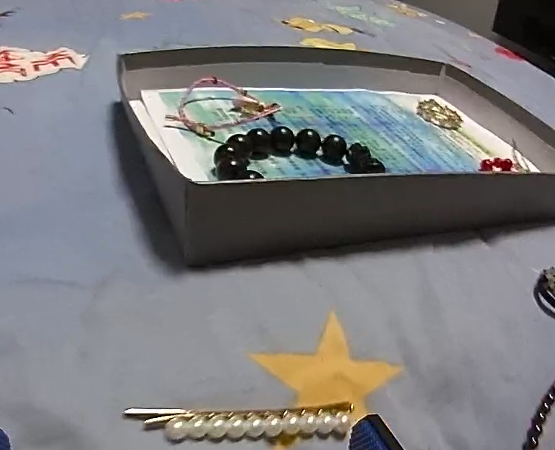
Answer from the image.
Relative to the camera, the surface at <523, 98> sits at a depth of 21.1 in.
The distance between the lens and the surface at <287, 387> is 5.3 in.
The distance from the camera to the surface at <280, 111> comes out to 12.1 in.
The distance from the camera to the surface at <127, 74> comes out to 11.4 in.
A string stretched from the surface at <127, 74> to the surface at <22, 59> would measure 6.0 in.
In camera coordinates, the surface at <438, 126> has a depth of 13.5 in.
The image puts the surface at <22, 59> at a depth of 14.1 in.
